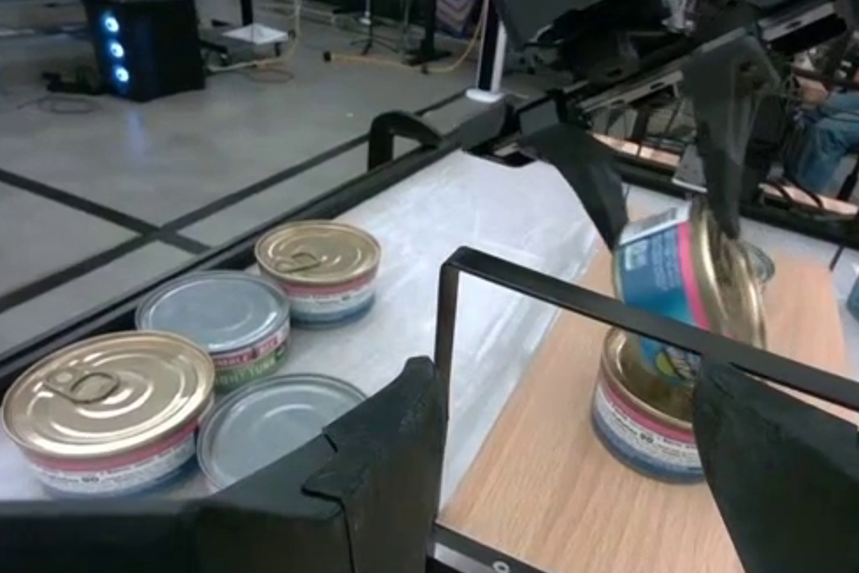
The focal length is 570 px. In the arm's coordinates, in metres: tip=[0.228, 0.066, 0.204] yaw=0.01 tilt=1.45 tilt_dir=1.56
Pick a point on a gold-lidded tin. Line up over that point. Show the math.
Gold-lidded tin: at (106, 405)
Spot straight below the gripper: below the image
Error right in the image ≈ -0.194 m
Error up in the image ≈ 0.133 m
Image right, in the arm's axes = (cos(yaw), sin(yaw)) = (cos(0.01), sin(0.01)) = (1.000, 0.010)
Image up, in the arm's axes = (-sin(yaw), cos(yaw)) = (-0.010, 1.000)
Move = error right × image right + error up × image up = -0.194 × (1.000, 0.010) + 0.133 × (-0.010, 1.000) = (-0.195, 0.131) m
Target = tip + move = (0.228, 0.066) + (-0.195, 0.131) = (0.033, 0.197) m
Length of the move = √((-0.195)² + 0.131²) = 0.235 m
Lined up before the move (within 0.02 m)? 0.235 ≥ 0.02, so no
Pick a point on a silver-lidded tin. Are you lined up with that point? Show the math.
Silver-lidded tin: at (222, 308)
Spot straight below the gripper: below the image
Error right in the image ≈ -0.183 m
Error up in the image ≈ 0.234 m
Image right, in the arm's axes = (cos(yaw), sin(yaw)) = (cos(0.01), sin(0.01)) = (1.000, 0.010)
Image up, in the arm's axes = (-sin(yaw), cos(yaw)) = (-0.010, 1.000)
Move = error right × image right + error up × image up = -0.183 × (1.000, 0.010) + 0.234 × (-0.010, 1.000) = (-0.185, 0.232) m
Target = tip + move = (0.228, 0.066) + (-0.185, 0.232) = (0.043, 0.298) m
Length of the move = √((-0.185)² + 0.232²) = 0.297 m
Lined up (within 0.02 m)? 0.297 ≥ 0.02, so no
